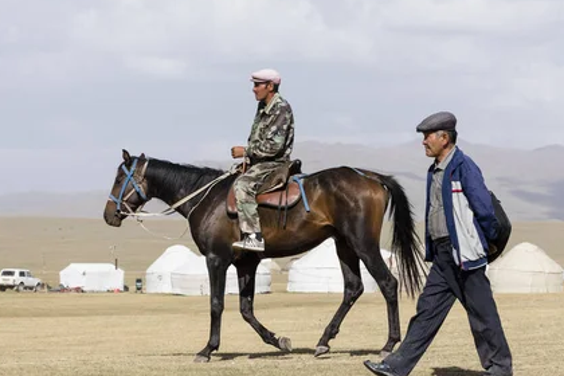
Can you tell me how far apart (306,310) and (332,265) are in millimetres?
29140

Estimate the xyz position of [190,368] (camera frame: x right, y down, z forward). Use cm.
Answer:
(-96, 189, 1425)

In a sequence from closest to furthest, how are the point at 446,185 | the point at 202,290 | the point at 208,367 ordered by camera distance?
the point at 446,185
the point at 208,367
the point at 202,290

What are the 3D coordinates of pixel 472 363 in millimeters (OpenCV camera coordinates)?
(1981, 1827, 14148)

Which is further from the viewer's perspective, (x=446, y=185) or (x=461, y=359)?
(x=461, y=359)

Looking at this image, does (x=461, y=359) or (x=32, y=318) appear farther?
(x=32, y=318)

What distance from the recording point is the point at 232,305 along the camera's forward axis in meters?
49.3

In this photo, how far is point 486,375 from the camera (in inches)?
471

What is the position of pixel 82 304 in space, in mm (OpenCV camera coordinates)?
(-7958, 4638, 54653)

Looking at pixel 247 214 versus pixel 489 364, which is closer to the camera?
pixel 489 364

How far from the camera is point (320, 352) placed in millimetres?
15407

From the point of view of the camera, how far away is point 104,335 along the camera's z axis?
984 inches

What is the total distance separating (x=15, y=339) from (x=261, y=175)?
10.2 m

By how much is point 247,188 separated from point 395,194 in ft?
5.64

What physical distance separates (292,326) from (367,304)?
20.7m

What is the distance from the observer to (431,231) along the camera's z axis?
11.8 metres

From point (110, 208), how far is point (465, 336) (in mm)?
5383

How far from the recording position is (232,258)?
629 inches

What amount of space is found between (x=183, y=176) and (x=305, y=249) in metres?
1.86

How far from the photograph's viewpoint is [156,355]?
55.7 feet

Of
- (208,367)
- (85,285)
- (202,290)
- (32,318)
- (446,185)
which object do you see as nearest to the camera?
(446,185)

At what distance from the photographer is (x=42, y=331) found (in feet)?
91.7

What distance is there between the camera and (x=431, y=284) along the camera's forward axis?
11.9 meters
